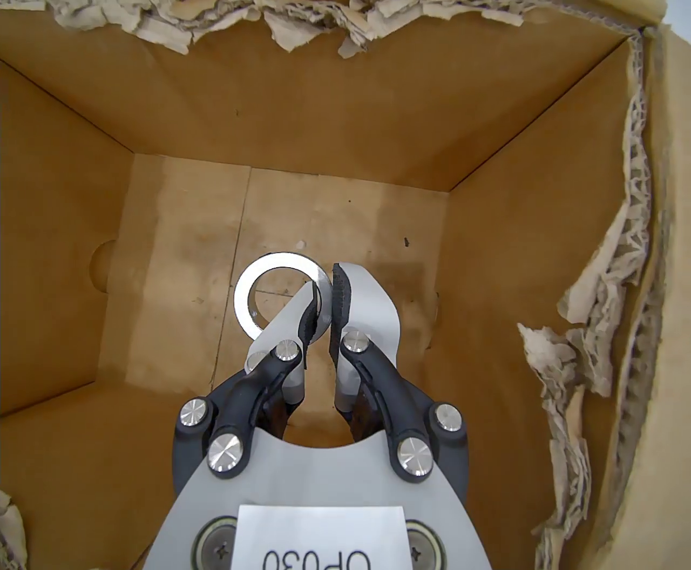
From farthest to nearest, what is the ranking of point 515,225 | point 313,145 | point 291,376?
1. point 313,145
2. point 515,225
3. point 291,376

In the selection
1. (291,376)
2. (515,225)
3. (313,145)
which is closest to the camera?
(291,376)

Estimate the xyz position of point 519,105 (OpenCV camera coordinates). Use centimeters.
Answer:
(9.2, -8.3, 11.7)

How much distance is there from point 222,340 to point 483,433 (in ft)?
0.666

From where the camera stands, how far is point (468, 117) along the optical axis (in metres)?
0.133

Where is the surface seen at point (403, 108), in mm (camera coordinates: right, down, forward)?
(38, -89, 133)

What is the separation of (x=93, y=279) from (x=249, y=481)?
243 millimetres

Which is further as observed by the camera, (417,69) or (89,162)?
(89,162)

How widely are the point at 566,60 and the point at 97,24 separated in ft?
0.624

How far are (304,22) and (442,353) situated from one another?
0.665 ft

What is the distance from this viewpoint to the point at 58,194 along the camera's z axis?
171 millimetres

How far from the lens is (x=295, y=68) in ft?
0.377

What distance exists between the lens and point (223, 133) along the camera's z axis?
0.582 feet

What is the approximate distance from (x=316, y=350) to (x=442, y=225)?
15.4 centimetres

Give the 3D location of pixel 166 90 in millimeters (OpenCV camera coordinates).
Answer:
(-92, -103, 137)

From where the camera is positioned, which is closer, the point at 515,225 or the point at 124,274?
the point at 515,225

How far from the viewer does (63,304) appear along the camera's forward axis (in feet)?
0.622

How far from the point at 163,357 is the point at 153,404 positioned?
38mm

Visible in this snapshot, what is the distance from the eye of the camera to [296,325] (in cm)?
9.2

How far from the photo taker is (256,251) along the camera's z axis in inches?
8.95

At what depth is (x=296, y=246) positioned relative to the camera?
0.226 metres

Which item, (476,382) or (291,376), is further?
(476,382)

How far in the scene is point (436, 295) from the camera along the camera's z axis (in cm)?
21.9
